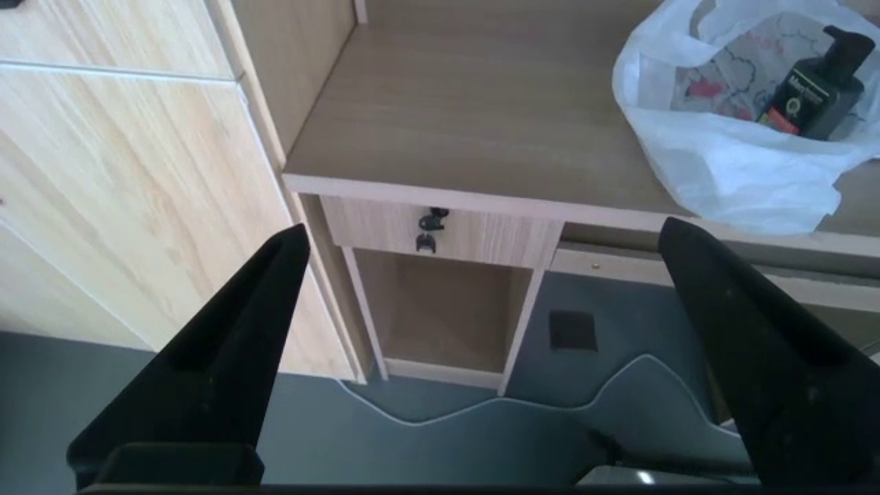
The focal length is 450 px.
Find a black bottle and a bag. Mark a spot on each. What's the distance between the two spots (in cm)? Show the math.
Black bottle: pixel (817, 95), depth ≈ 43.4 cm
Bag: pixel (752, 176), depth ≈ 40.1 cm
Difference in the image plane ≈ 12.4 cm
Depth difference = 43.4 − 40.1 = 3.3 cm
Straight-line distance = √(difference in the image plane² + depth difference²) = √(12.4² + 3.3²) = 12.8 cm
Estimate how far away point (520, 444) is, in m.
0.98
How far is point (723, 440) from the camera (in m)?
0.98
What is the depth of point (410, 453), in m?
0.98
